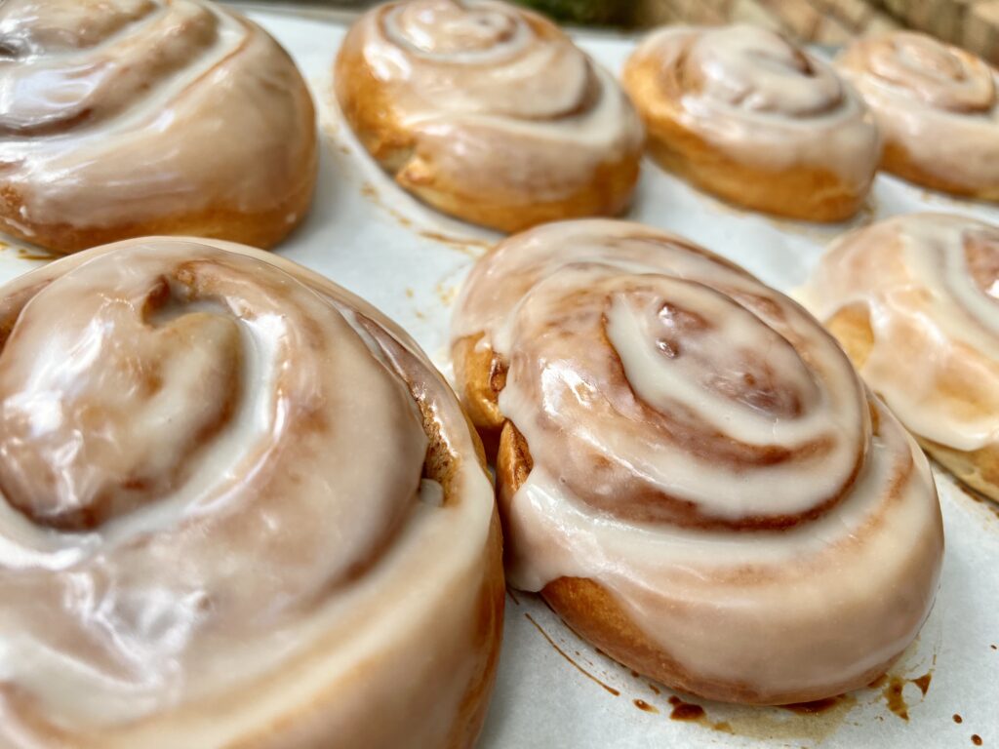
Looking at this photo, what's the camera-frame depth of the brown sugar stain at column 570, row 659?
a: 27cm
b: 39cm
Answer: a: 27cm
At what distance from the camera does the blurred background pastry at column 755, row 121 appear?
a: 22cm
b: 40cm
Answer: b: 40cm
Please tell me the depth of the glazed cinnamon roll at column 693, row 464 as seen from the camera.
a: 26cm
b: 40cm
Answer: a: 26cm
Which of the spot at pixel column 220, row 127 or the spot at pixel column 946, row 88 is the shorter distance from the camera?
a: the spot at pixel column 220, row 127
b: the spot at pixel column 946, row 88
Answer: a: the spot at pixel column 220, row 127
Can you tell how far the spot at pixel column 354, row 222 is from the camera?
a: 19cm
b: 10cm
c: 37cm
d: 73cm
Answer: c: 37cm
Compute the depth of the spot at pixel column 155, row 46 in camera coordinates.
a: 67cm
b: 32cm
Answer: b: 32cm
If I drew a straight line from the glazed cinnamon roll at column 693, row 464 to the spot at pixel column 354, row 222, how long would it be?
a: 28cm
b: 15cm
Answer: b: 15cm
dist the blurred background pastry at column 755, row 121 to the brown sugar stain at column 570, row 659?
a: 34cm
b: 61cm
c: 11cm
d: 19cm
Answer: d: 19cm
